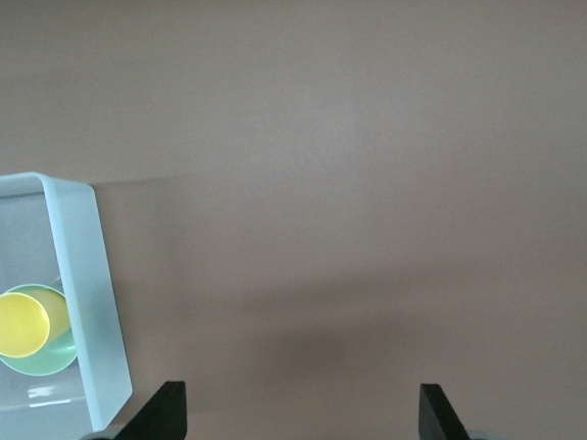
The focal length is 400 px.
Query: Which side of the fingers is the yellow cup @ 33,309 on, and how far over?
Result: From here, 33.7 centimetres to the left.
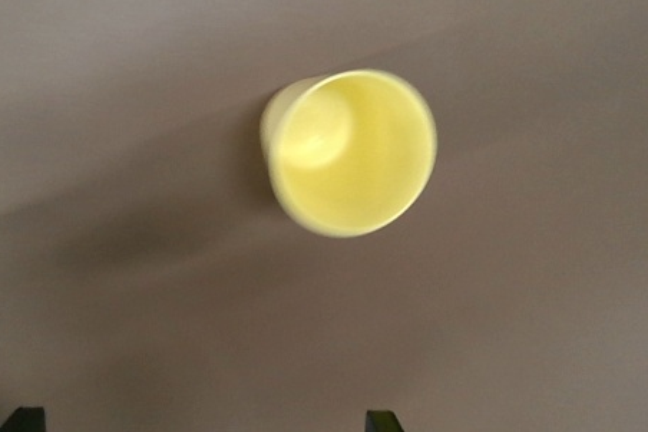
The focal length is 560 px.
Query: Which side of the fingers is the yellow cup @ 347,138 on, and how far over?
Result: From here, 7.4 centimetres to the right.
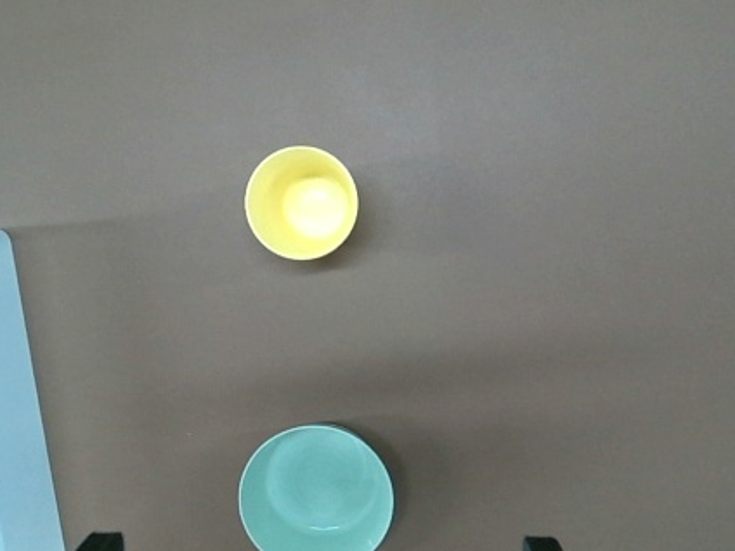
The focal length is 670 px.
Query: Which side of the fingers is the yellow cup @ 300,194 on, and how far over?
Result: From here, 4.5 centimetres to the left.
